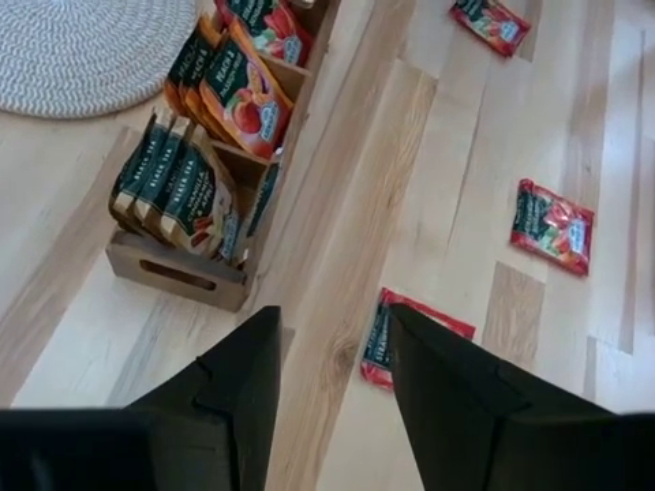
please estimate depth for pixel [521, 150]
I need it in centimeters. Roughly is fine.
=> roughly 41 cm
Distance from pixel [165, 30] to pixel [521, 150] (centimeters)? Roughly is fine.
=> roughly 31 cm
From the camera, how far is pixel [280, 207] (centimeters)? Roughly is fine.
=> roughly 31 cm
what depth is pixel [325, 127] at
I need it in centimeters. Roughly is fine.
=> roughly 35 cm
What's the as-the-crow-flies distance from pixel [325, 127] to pixel [486, 445] (centimeters)? Roughly is fine.
=> roughly 31 cm
how far away is pixel [165, 30] from the camera in this shot
I need it in centimeters. Roughly is fine.
=> roughly 32 cm
Find the real distance, not the image one, between pixel [614, 83] and pixel [280, 207]. I need it in centimeters. Roughly is fine.
=> roughly 41 cm
Estimate the camera's range to pixel [614, 83]. I need it in centimeters. Roughly is fine.
=> roughly 49 cm
